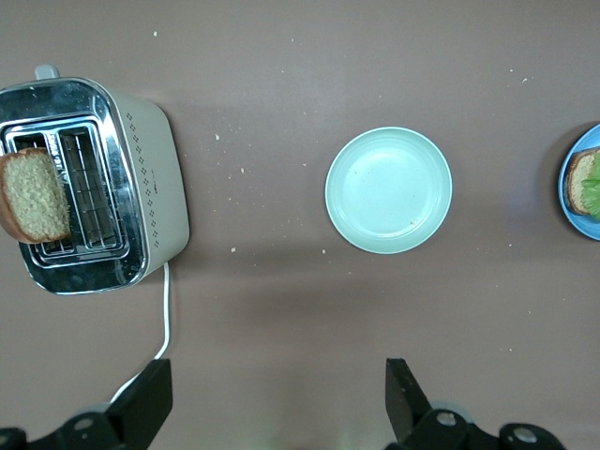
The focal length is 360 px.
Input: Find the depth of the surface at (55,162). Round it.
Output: The surface at (55,162) sits about 0.41 m away.
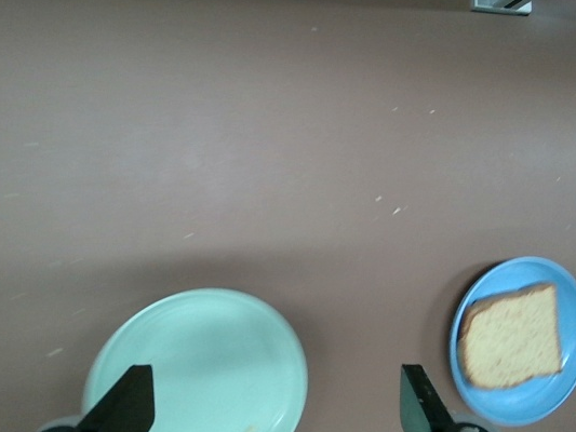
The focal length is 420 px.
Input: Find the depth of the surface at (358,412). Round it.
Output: The surface at (358,412) sits about 0.46 m away.
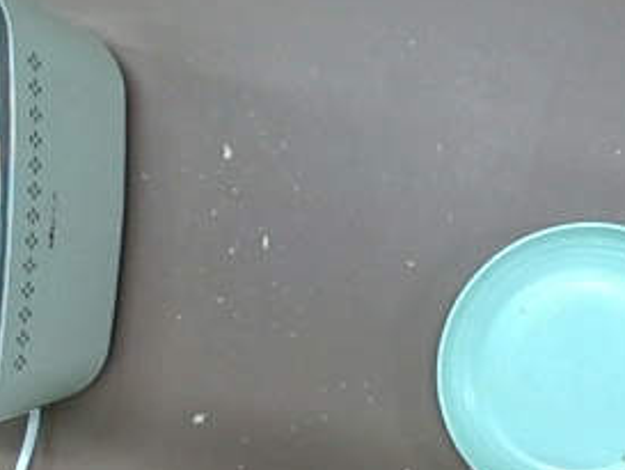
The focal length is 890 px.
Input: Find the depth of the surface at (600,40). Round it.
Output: The surface at (600,40) sits about 0.59 m away.
